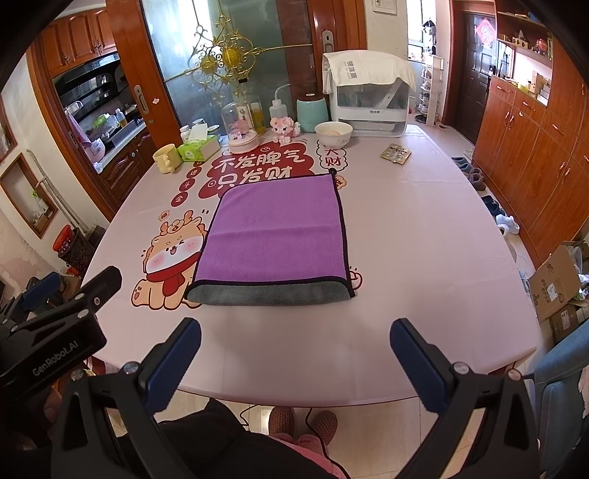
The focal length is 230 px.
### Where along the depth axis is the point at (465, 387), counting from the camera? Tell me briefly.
Roughly 5.1 cm.

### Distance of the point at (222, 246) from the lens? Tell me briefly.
Roughly 44.7 cm.

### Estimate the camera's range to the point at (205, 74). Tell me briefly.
The point at (205, 74) sits about 62.8 cm away.

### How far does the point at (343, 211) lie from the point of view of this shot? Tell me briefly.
It's roughly 46.8 cm from the lens.

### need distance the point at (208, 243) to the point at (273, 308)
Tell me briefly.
Roughly 20.9 cm in a straight line.

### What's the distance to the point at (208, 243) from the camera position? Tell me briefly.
About 45.6 cm from the camera.

